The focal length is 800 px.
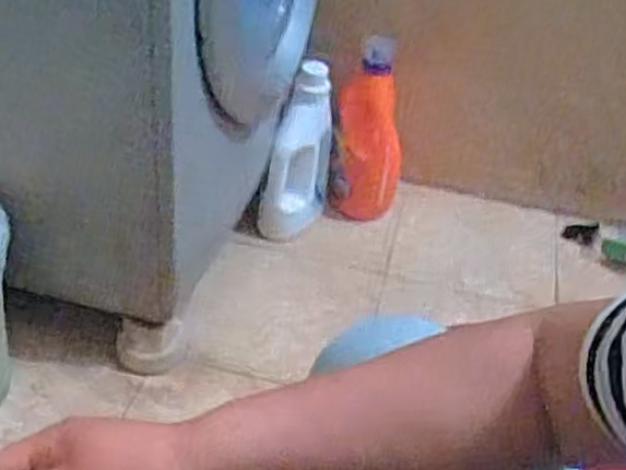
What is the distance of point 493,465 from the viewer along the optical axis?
48.6 centimetres

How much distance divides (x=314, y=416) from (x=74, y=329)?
77.9 centimetres

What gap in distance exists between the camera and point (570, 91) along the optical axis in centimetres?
144.4

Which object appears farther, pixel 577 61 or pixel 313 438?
pixel 577 61

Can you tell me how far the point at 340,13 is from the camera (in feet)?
4.815

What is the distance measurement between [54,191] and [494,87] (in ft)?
2.655

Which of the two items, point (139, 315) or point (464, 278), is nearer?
point (139, 315)

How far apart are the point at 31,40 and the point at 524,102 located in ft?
2.862

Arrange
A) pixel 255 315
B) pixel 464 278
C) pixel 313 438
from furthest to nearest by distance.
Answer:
pixel 464 278 > pixel 255 315 > pixel 313 438

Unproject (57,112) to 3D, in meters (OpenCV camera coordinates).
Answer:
(-0.355, -0.170, 1.117)

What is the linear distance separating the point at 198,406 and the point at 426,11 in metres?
0.750

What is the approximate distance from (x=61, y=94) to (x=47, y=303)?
30.0cm

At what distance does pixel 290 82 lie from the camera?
4.185 ft

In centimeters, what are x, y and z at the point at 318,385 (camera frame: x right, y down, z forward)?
(0.3, 9.0, 48.3)

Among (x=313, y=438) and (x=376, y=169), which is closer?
(x=313, y=438)

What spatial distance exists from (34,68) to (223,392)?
1.738 ft

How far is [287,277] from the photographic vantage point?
135.9 centimetres

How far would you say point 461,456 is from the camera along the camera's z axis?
0.483 m

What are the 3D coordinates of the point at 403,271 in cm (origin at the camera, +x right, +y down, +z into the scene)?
(16.2, 6.5, 143.4)

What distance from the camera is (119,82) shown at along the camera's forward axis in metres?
1.033

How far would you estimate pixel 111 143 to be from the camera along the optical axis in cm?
110.8

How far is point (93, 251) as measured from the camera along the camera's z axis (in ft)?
3.847

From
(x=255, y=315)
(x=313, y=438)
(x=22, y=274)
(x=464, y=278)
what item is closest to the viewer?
(x=313, y=438)
